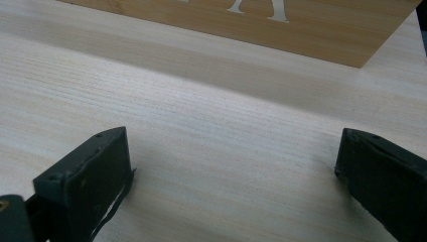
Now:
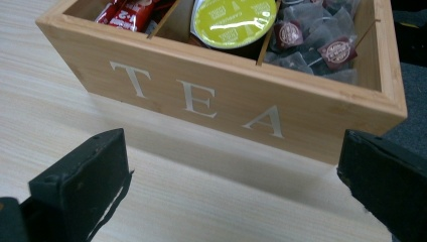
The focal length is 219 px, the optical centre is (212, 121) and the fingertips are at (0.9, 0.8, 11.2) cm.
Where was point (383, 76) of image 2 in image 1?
out of view
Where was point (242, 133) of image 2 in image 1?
[228, 28]
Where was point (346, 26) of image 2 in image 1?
out of view
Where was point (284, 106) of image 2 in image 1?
out of view
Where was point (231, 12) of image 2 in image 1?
out of view
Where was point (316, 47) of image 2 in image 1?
out of view
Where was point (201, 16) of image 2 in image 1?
out of view
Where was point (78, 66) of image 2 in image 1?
out of view
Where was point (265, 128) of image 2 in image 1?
[261, 8]
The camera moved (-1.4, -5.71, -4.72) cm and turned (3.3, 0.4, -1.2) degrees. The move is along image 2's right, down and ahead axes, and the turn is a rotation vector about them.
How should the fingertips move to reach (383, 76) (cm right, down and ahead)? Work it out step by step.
In image 1: out of view, so can't triangulate
Estimated depth: about 12.5 cm
Right of the camera = (x - centre x) * depth / focal length = (383 - 212) * 12.5 / 219 = 9.8 cm
Down from the camera = (y - centre y) * depth / focal length = (76 - 121) * 12.5 / 219 = -2.6 cm
From the fingertips = (right, down, depth) - fingertips = (9.8, -2.6, 12.5) - (0.9, 0.8, 11.2) = (8.9, -3.4, 1.3) cm
Would closing now pinch that exact spot? no
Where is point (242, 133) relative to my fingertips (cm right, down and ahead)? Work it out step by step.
In image 1: (228, 28)
Lens distortion: small
Corrected for the turn = (228, 28) rotated by (-3.3, -0.4, 1.2) degrees = (228, 43)
Disparity in y = 43 - 133 = -90 px
Pixels from centre = 43 - 121 = -78 px
Depth = (focal length * move down - pixels from centre * move ahead) / disparity = (219 * (-5.71) - (-78) * (-4.72)) / (-90) = (-1250.49 - 368.16) / (-90) = -1618.65 / (-90) = 18.0 cm
Right of the camera = (x - centre x) * depth / focal length = (242 - 212) * 18.0 / 219 = 2.5 cm
Down from the camera = (y - centre y) * depth / focal length = (133 - 121) * 18.0 / 219 = 1.0 cm
From the fingertips = (right, down, depth) - fingertips = (2.5, 1.0, 18.0) - (0.9, 0.8, 11.2) = (1.6, 0.2, 6.8) cm
Would closing now pinch that exact spot? no
